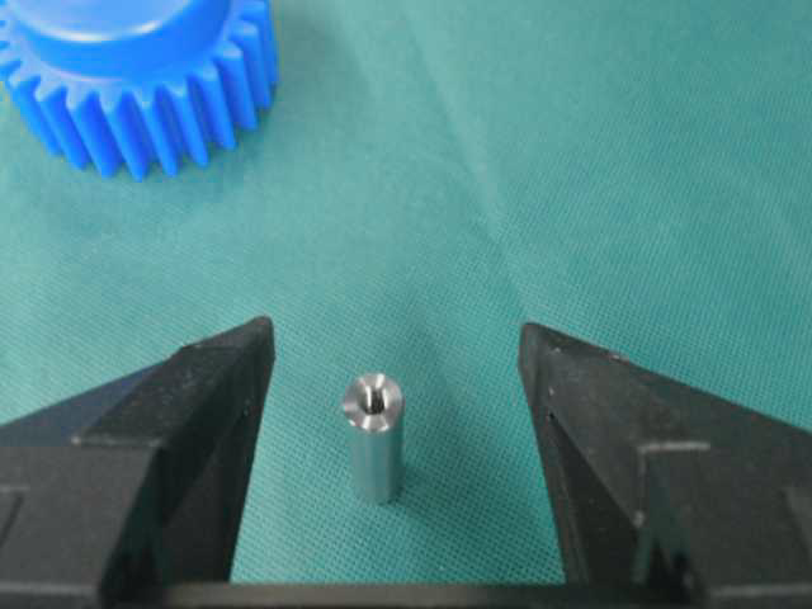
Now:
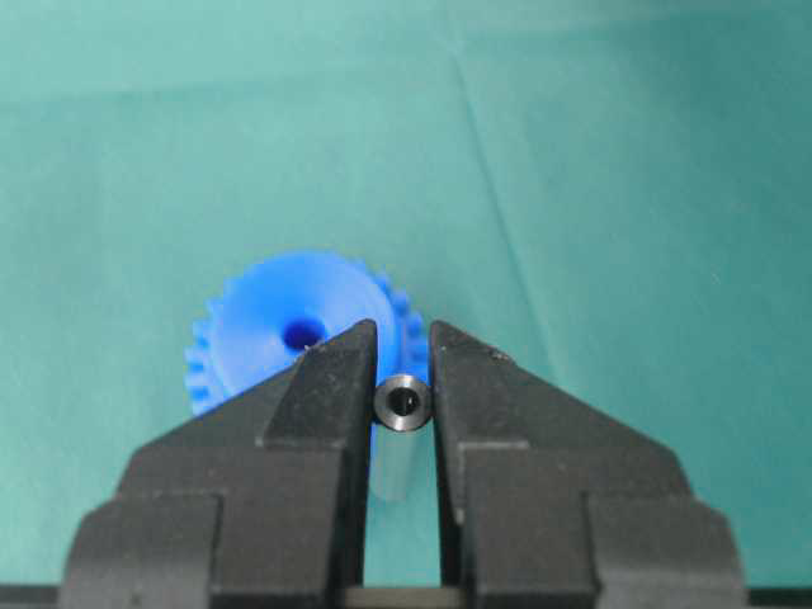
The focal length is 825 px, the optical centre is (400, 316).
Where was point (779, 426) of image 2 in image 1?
[665, 71]
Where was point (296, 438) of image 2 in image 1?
on the gripper
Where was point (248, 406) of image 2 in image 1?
on the gripper
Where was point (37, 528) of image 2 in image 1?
out of view
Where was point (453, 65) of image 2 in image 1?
out of view
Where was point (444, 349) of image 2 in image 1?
on the gripper
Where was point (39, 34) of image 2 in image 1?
out of view
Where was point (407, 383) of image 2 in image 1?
moved
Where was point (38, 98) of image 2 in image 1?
out of view
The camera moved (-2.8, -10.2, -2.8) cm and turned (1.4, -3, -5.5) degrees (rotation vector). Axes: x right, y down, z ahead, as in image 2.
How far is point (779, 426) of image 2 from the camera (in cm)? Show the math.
Same point in image 1: (665, 71)
Lens distortion: small
With the camera's turn undone = (665, 71) rotated by (-1.4, 3, 5.5) degrees = (733, 117)
Shift in y = 117 − 426 = -309 px
Pixels from centre = 117 − 316 = -199 px
Depth = (focal length × move down − pixels from centre × move ahead) ÷ shift = (825 × (-10.2) − (-199) × (-2.8)) ÷ (-309) = (-8415 − 557.2) ÷ (-309) = -8972.2 ÷ (-309) = 29.0 cm
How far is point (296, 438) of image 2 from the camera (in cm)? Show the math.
Same point in image 1: it moves with the camera, so can't triangulate
Depth ≈ 9.8 cm
